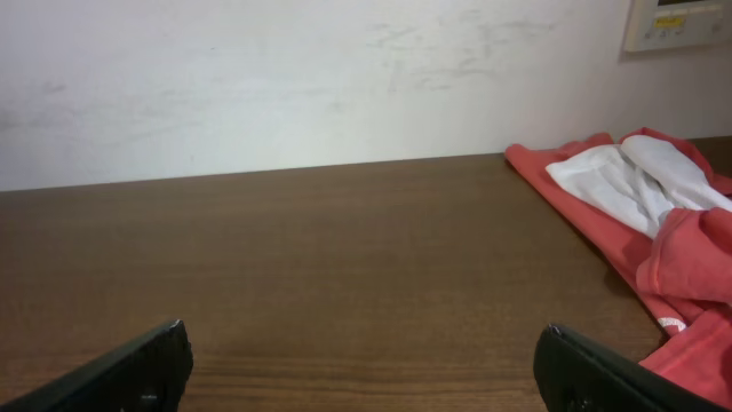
I need to point straight at the red garment @ (692, 361). How much left/right, how much up/down (millimetres)? 230 to the right and 135 down
I need the approach-axis distance from the fingertips to the red garment @ (692, 361). I need it in millimetres. Digits only. 119
